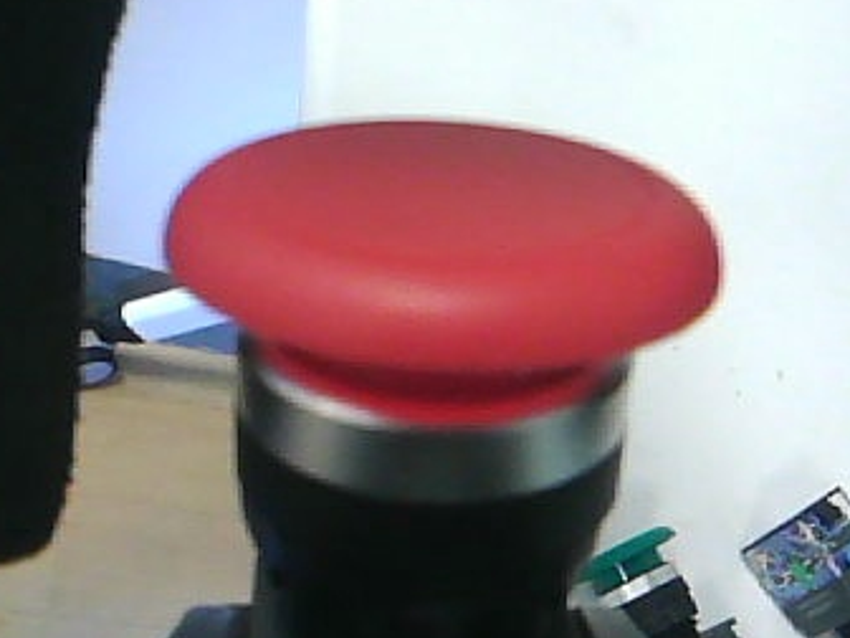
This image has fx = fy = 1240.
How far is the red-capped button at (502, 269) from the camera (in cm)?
8.5
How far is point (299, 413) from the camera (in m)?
0.084
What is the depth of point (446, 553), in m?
0.086
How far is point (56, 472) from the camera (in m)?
0.104
